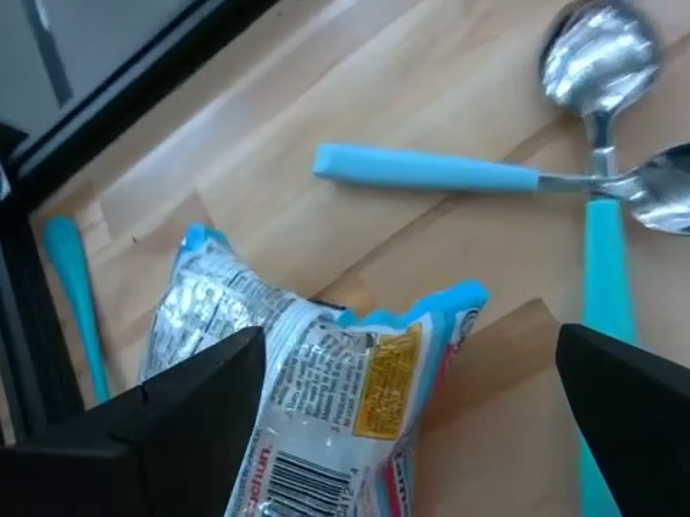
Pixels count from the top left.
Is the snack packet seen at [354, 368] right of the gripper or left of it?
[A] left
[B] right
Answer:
A
